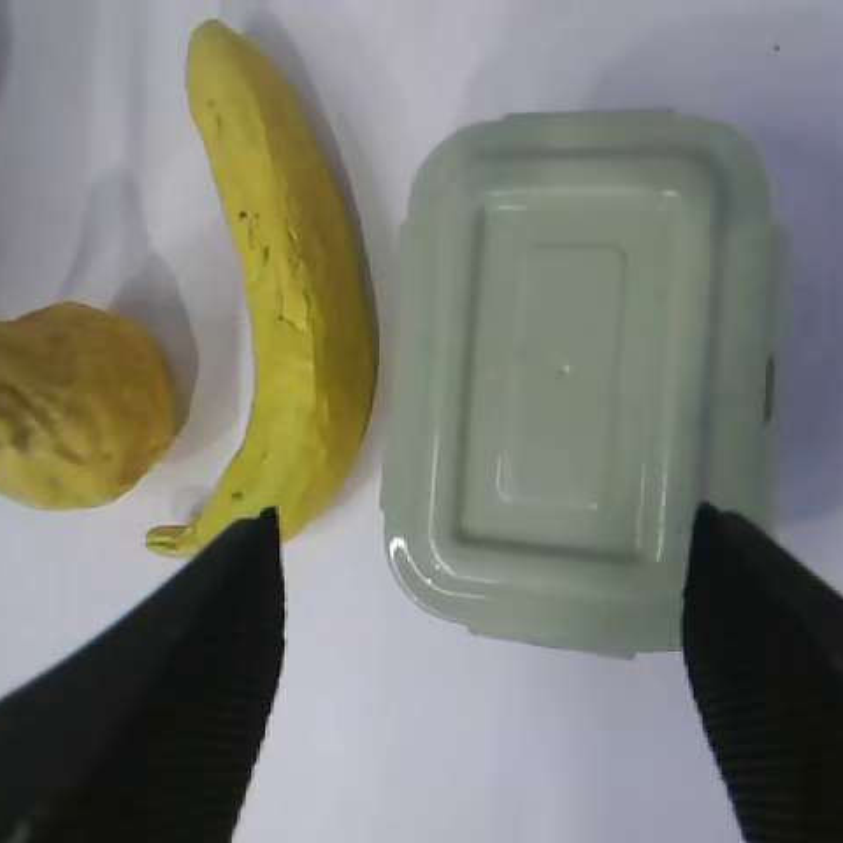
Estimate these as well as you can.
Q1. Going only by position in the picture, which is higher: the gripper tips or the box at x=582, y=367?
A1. The box at x=582, y=367 is higher in the picture.

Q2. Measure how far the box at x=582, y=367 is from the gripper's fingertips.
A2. Estimated at 4.6 in.

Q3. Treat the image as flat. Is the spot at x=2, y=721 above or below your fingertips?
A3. In the image, the spot at x=2, y=721 is below the fingertips.

